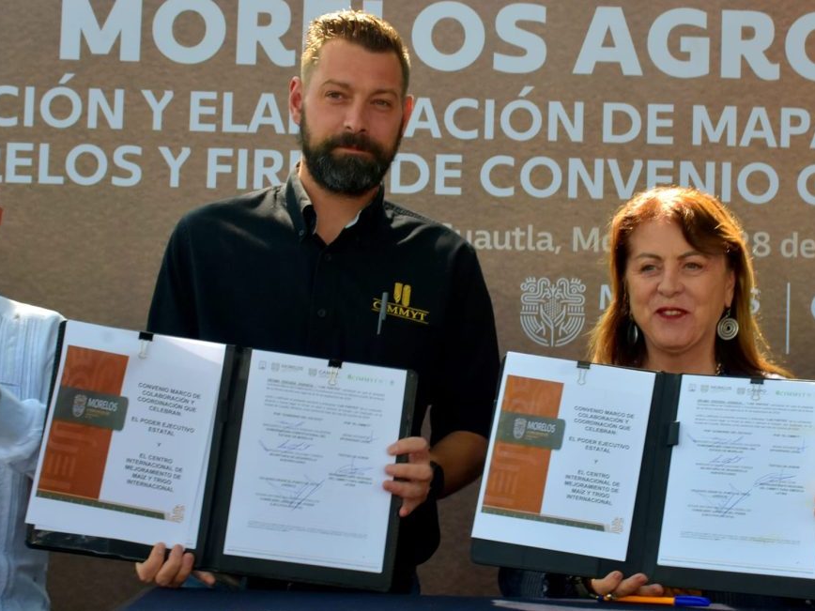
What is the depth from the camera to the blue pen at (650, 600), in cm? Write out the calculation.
Edge pixels: (604, 600), (710, 600)
Physical size parallel to the image plane ≈ 18.7 cm
Size in the image = 710 - 604 = 106 px
Focal length ≈ 1120 px
Depth = focal length × physical size / size in the image = 1120 × 18.7 / 106 = 197.6 cm
